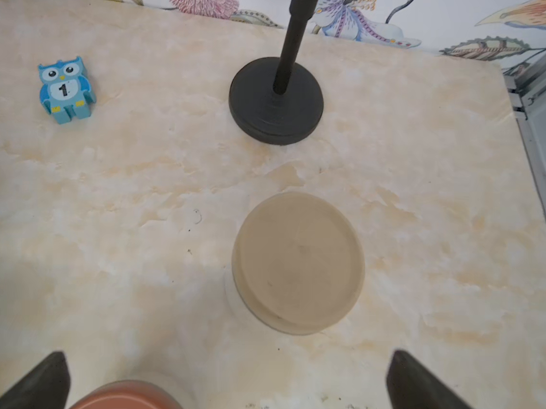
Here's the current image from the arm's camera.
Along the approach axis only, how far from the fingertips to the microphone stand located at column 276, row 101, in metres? 0.317 m.
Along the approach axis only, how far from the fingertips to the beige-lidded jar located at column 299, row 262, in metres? 0.099 m.
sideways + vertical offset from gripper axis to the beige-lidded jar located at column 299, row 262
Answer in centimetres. 4.3 cm to the right, 3.8 cm down.
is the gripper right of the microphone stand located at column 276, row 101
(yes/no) No.
